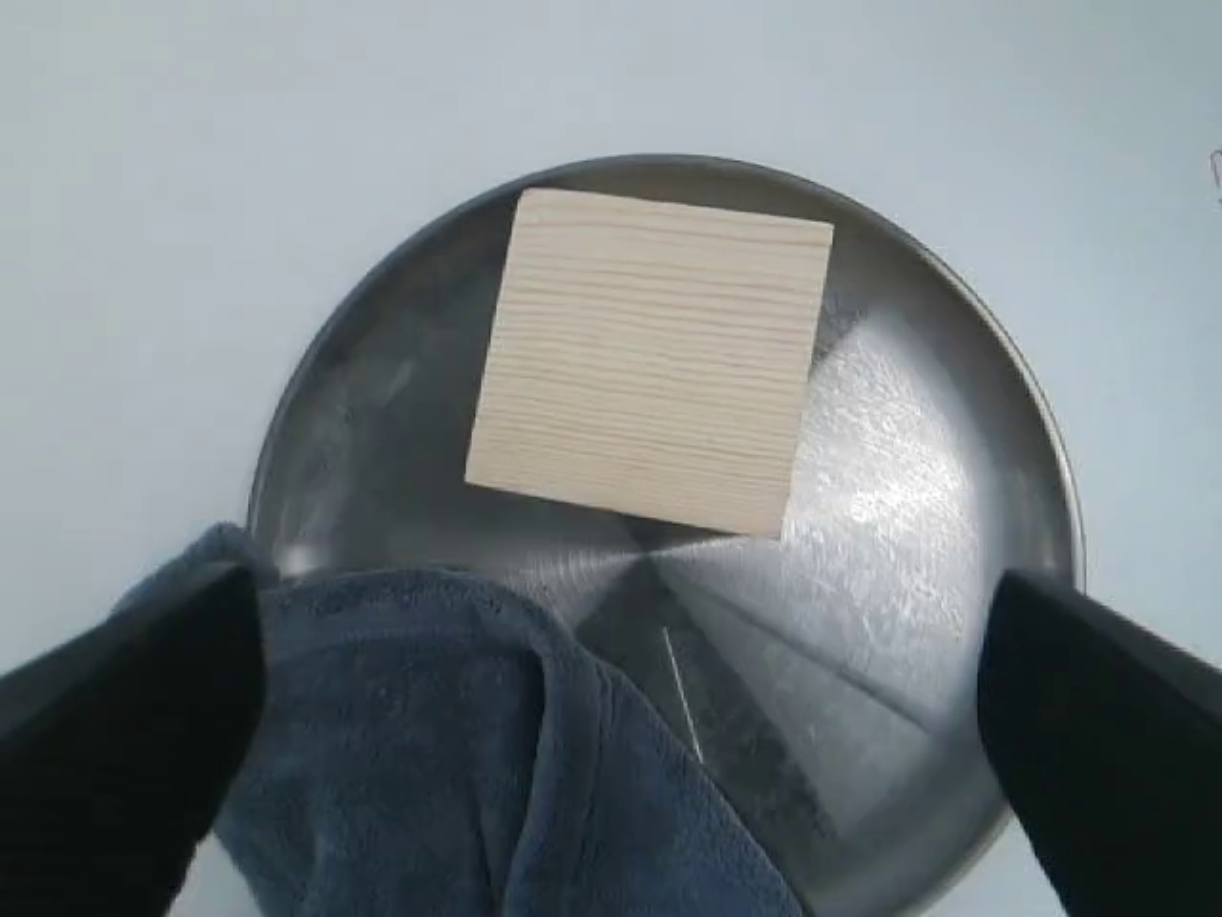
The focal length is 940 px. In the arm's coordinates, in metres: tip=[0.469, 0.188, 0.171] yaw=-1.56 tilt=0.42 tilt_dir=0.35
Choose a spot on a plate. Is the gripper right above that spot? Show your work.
Plate: at (808, 658)
Where the gripper would land: (689, 549)
Error right in the image ≈ 0.039 m
Error up in the image ≈ -0.032 m
Image right, in the arm's axes = (cos(yaw), sin(yaw)) = (cos(-1.56), sin(-1.56)) = (0.011, -1.000)
Image up, in the arm's axes = (-sin(yaw), cos(yaw)) = (1.000, 0.011)
Move = error right · image right + error up · image up = 0.039 · (0.011, -1.000) + (-0.032) · (1.000, 0.011) = (-0.032, -0.039) m
New position = tip + move = (0.469, 0.188) + (-0.032, -0.039) = (0.437, 0.149) m
Length of the move = √((-0.032)² + (-0.039)²) = 0.050 m
Lined up (within 0.02 m)? 0.050 ≥ 0.02, so no
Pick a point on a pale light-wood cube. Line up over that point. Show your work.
Pale light-wood cube: at (642, 392)
Where the gripper would land: (689, 549)
Error right in the image ≈ -0.009 m
Error up in the image ≈ 0.046 m
Image right, in the arm's axes = (cos(yaw), sin(yaw)) = (cos(-1.56), sin(-1.56)) = (0.011, -1.000)
Image up, in the arm's axes = (-sin(yaw), cos(yaw)) = (1.000, 0.011)
Move = error right · image right + error up · image up = -0.009 · (0.011, -1.000) + 0.046 · (1.000, 0.011) = (0.046, 0.010) m
New position = tip + move = (0.469, 0.188) + (0.046, 0.010) = (0.515, 0.198) m
Length of the move = √(0.046² + 0.010²) = 0.047 m
Lined up before the move (within 0.02 m)? 0.047 ≥ 0.02, so no
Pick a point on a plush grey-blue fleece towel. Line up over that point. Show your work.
Plush grey-blue fleece towel: at (451, 763)
Where the gripper would land: (689, 549)
Error right in the image ≈ -0.074 m
Error up in the image ≈ -0.067 m
Image right, in the arm's axes = (cos(yaw), sin(yaw)) = (cos(-1.56), sin(-1.56)) = (0.011, -1.000)
Image up, in the arm's axes = (-sin(yaw), cos(yaw)) = (1.000, 0.011)
Move = error right · image right + error up · image up = -0.074 · (0.011, -1.000) + (-0.067) · (1.000, 0.011) = (-0.068, 0.073) m
New position = tip + move = (0.469, 0.188) + (-0.068, 0.073) = (0.401, 0.261) m
Length of the move = √((-0.068)² + 0.073²) = 0.100 m
Lined up before the move (within 0.02 m)? 0.100 ≥ 0.02, so no
